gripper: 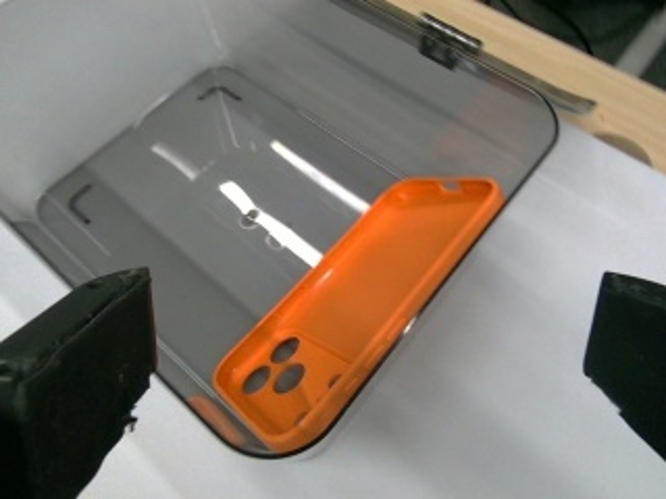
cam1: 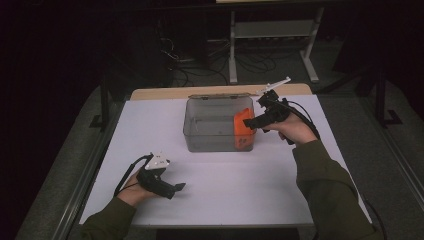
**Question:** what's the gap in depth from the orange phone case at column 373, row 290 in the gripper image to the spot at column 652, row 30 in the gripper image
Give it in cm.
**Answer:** 112.9 centimetres.

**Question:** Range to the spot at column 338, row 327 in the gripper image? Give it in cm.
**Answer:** 21.9 centimetres.

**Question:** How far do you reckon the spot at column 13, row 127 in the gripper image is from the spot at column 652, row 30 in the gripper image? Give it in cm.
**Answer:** 169.3 centimetres.

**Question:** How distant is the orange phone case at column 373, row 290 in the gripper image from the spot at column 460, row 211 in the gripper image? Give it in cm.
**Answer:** 5.9 centimetres.

